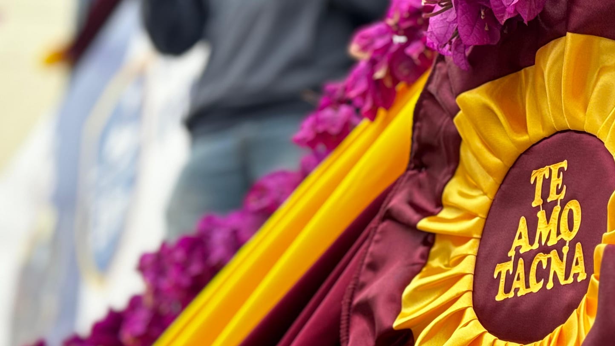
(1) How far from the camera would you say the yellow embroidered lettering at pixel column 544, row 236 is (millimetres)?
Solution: approx. 973 mm
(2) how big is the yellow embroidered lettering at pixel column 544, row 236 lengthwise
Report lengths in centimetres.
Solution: approx. 9.9 cm
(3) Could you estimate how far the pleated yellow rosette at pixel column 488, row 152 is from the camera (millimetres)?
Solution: approx. 1019 mm
